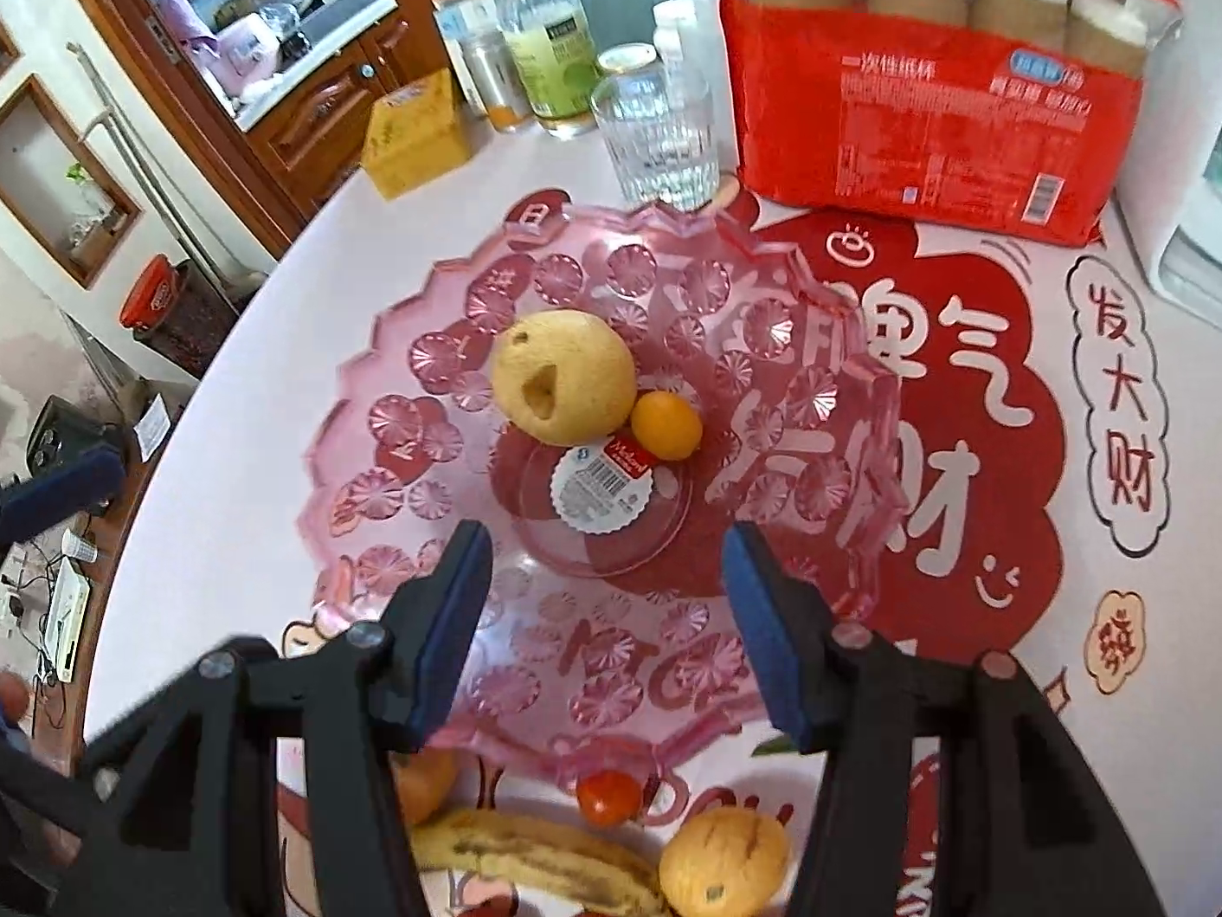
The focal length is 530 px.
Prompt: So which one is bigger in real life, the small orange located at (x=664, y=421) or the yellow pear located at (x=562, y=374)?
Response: yellow pear

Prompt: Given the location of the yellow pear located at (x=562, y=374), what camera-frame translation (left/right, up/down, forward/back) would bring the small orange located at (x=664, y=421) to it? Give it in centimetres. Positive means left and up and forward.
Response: (4.8, 2.2, -0.9)

